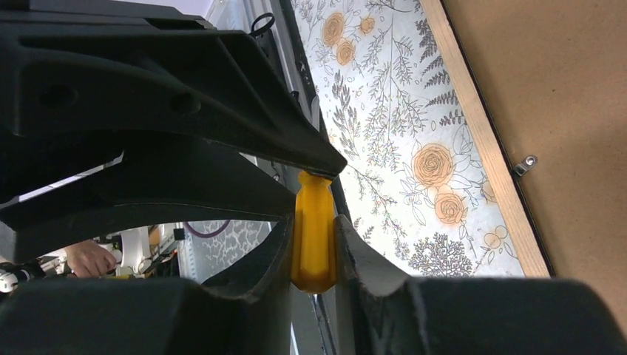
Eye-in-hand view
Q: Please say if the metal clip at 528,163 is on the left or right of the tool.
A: right
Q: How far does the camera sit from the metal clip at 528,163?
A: 22.2 cm
